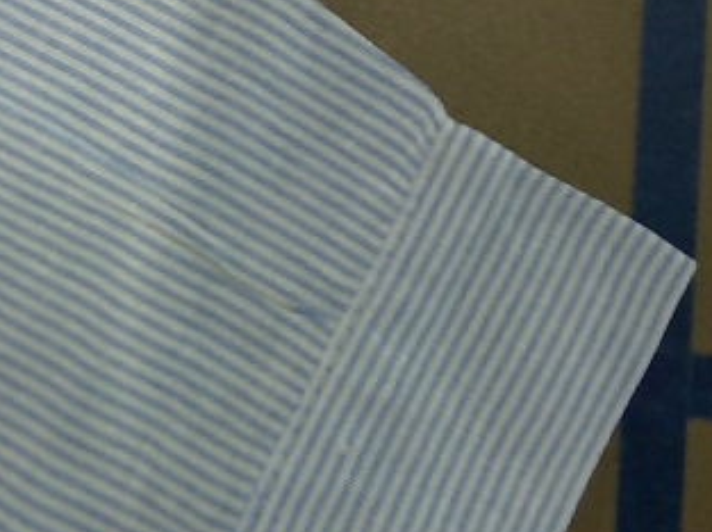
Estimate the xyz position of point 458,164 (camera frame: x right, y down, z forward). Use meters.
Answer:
(0.016, -0.015, 0.160)

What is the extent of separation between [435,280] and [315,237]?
0.063 feet

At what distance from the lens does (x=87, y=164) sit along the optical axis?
16.0 centimetres

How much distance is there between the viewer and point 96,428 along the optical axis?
0.16m

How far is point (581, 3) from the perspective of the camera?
6.38 inches

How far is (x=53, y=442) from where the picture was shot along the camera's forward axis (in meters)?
0.16

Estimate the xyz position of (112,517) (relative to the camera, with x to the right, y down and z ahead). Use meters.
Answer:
(-0.036, 0.037, 0.158)

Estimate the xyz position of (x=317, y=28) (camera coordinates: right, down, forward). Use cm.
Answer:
(-0.6, -3.7, 16.1)

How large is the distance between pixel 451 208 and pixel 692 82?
4.2 cm

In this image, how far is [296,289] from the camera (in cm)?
15.9

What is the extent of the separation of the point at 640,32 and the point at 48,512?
11.5 cm

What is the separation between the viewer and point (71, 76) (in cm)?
16.1

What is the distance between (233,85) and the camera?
16.0 centimetres

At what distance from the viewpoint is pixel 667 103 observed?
162 millimetres

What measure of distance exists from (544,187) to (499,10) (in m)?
0.03

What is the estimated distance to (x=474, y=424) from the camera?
0.16m

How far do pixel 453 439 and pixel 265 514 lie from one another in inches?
1.17
